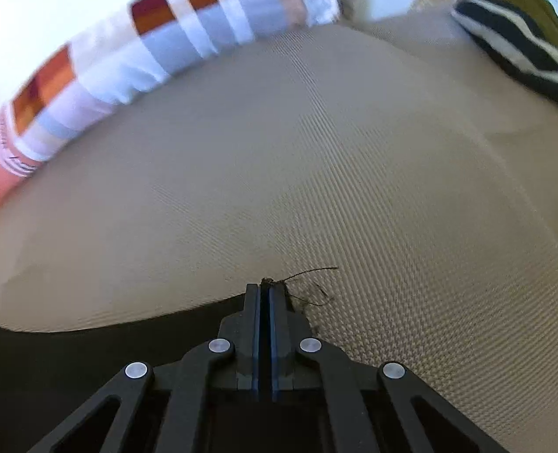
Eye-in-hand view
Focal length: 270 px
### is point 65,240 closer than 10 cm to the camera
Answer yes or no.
no

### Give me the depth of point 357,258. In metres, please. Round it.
0.14 m

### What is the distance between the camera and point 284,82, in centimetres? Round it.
25 cm

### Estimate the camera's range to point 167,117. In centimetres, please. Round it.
28 cm

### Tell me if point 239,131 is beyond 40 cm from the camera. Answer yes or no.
no

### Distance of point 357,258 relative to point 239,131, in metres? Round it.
0.15 m

